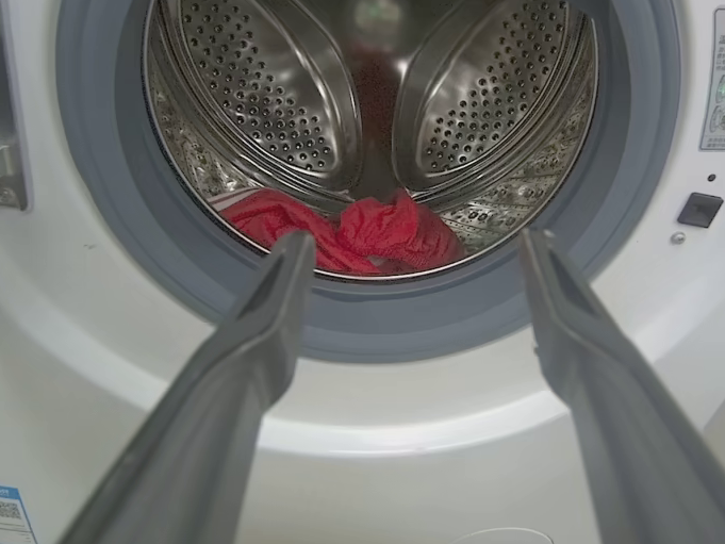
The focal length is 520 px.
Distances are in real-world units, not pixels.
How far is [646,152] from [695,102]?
0.038 metres

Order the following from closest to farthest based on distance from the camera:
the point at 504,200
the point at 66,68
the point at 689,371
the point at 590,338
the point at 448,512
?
1. the point at 590,338
2. the point at 66,68
3. the point at 689,371
4. the point at 448,512
5. the point at 504,200

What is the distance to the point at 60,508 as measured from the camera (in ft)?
1.594

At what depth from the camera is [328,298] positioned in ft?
1.381

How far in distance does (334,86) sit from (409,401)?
0.404 m

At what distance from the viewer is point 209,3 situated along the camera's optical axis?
2.030 ft

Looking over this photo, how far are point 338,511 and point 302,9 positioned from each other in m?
0.521

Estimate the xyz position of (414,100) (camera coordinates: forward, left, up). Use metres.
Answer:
(0.650, -0.065, 0.218)

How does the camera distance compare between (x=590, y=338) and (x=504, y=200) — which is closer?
(x=590, y=338)

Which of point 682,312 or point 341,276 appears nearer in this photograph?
point 682,312

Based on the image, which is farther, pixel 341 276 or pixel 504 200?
pixel 504 200

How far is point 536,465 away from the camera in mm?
438

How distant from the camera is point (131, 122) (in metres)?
0.321

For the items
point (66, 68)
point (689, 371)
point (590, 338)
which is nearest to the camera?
point (590, 338)

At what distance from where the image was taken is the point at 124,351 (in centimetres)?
39.6

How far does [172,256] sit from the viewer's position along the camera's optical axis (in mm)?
348

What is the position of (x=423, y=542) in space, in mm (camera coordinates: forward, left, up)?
(513, -58, -251)

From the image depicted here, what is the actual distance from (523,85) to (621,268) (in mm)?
382

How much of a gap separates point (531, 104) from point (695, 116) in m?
0.401

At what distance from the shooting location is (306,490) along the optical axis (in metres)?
0.459

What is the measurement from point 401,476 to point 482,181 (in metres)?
0.403

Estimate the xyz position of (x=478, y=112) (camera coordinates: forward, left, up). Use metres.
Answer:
(0.658, -0.150, 0.207)

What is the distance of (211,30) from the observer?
2.085ft
